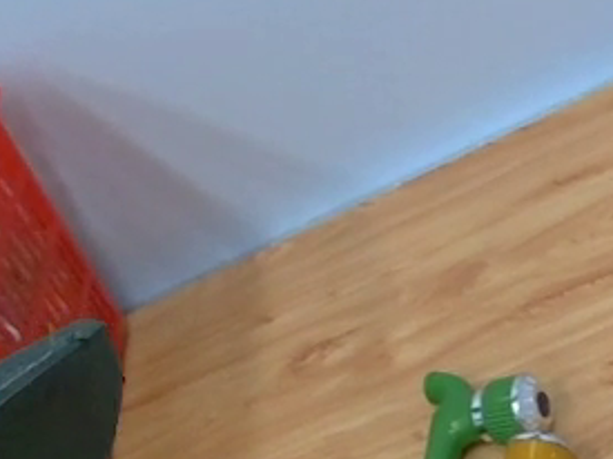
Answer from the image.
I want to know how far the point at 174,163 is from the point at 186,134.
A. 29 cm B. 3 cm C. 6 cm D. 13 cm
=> B
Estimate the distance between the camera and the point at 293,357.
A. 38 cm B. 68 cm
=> B
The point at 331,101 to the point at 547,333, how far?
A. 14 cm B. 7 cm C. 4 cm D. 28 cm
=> D
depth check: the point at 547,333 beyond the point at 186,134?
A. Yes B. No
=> B
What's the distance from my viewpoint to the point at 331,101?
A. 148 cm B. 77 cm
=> B
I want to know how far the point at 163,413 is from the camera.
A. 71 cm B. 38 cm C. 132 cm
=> A
